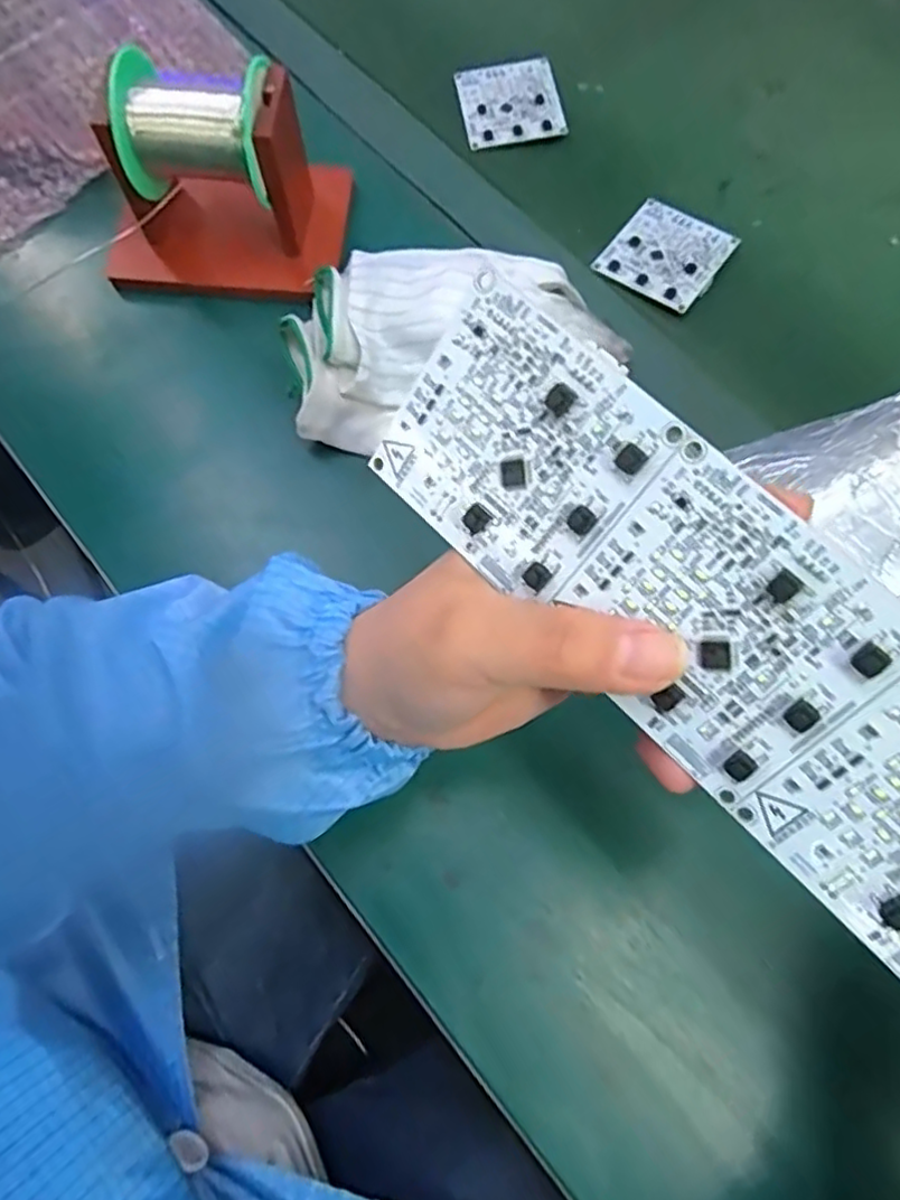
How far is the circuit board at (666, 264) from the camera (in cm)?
45.2
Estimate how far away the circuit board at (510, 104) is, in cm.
49.3
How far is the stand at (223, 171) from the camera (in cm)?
40.2
